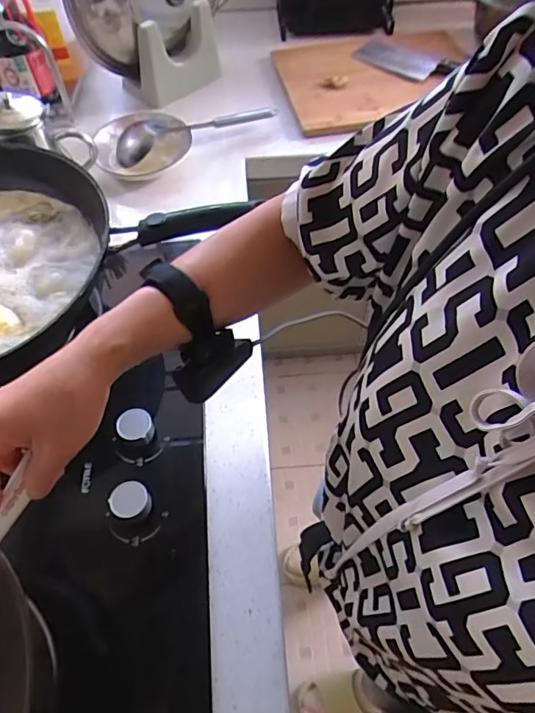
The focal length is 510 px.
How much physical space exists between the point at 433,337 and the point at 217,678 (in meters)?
0.403

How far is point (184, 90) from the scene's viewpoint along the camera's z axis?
1046mm

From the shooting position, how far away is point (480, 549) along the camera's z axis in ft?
0.814

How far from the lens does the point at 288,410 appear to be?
4.818 ft

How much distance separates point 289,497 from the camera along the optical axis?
1335 millimetres

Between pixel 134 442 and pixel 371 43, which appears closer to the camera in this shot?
pixel 134 442

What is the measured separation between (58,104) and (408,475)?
0.956 metres

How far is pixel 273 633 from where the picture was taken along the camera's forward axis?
504mm

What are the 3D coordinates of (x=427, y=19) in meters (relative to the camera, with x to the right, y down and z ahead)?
(0.337, -0.710, 1.073)

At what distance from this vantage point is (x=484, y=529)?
251 mm

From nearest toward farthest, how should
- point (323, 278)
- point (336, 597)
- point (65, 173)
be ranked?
point (323, 278) → point (336, 597) → point (65, 173)

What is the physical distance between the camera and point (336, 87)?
0.955 meters

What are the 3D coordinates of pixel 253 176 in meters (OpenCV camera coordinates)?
(-0.025, -0.327, 0.924)

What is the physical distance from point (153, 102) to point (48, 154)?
47.2 centimetres

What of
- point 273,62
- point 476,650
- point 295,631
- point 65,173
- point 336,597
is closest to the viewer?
point 476,650

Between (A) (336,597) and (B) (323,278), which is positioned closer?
(B) (323,278)

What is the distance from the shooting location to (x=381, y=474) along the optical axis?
29.9cm

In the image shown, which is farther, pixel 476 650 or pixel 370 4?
pixel 370 4

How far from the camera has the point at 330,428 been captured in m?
1.452

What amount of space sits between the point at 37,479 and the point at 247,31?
114.1 centimetres

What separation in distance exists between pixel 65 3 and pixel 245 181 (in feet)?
1.460

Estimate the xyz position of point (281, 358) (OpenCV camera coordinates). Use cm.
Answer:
(4.4, 0.6, 156.9)
